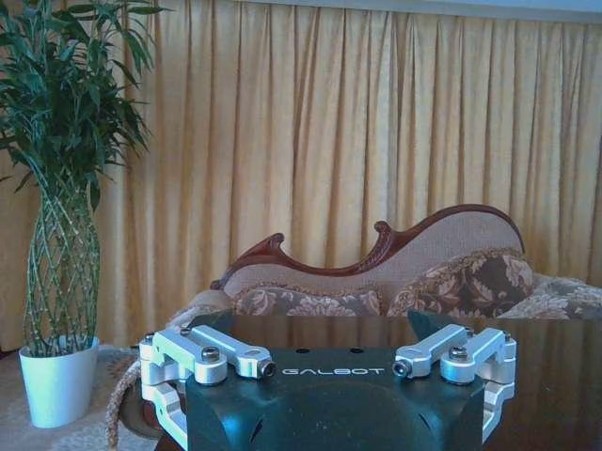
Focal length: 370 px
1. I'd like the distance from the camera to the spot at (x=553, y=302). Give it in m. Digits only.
1.490
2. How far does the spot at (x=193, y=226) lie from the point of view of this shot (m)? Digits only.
2.453
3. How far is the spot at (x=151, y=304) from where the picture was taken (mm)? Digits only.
2409
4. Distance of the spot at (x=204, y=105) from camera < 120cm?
no
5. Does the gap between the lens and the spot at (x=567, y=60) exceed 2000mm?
yes
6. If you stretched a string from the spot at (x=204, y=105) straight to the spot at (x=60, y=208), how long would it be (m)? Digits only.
1.109
